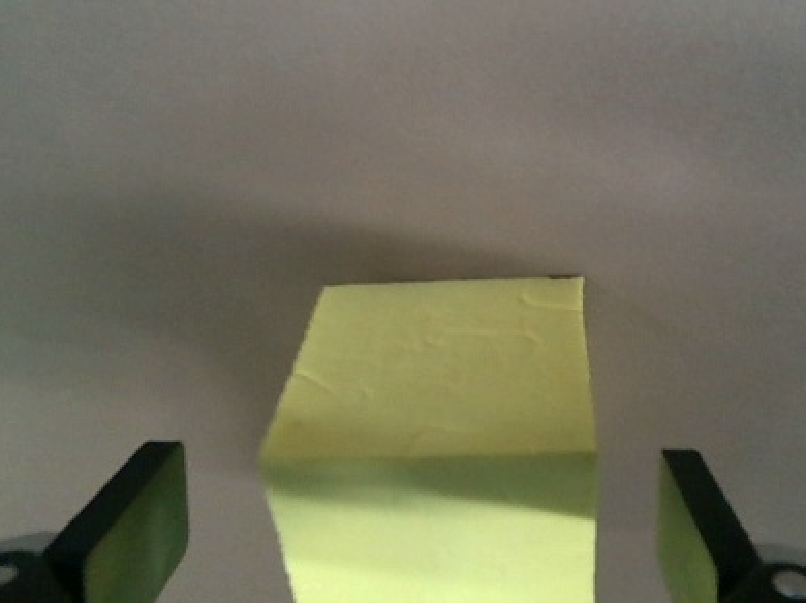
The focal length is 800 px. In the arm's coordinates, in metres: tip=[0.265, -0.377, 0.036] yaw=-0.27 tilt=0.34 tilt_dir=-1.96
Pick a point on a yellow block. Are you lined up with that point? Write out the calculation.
Yellow block: pixel (428, 457)
Going straight down, the gripper lands at: (423, 489)
Offset right in the image ≈ 0.003 m
Offset up in the image ≈ 0.022 m
Image right, in the arm's axes = (cos(yaw), sin(yaw)) = (cos(-0.27), sin(-0.27)) = (0.964, -0.267)
Image up, in the arm's axes = (-sin(yaw), cos(yaw)) = (0.267, 0.964)
Move = offset right · image right + offset up · image up = 0.003 · (0.964, -0.267) + 0.022 · (0.267, 0.964) = (0.009, 0.020) m
Goal = tip + move = (0.265, -0.377) + (0.009, 0.020) = (0.274, -0.357) m
Length of the move = √(0.009² + 0.020²) = 0.022 m
Lined up (within 0.02 m)? 0.022 ≥ 0.02, so no
